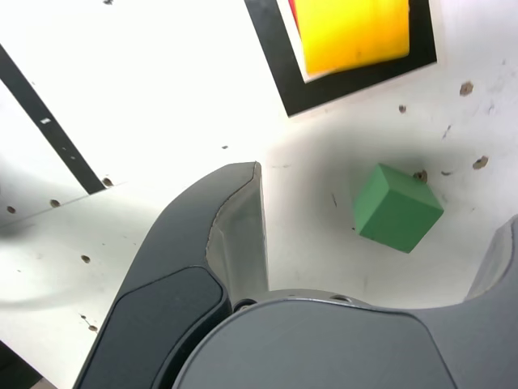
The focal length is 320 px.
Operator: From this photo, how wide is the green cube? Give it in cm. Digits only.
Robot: 5.3
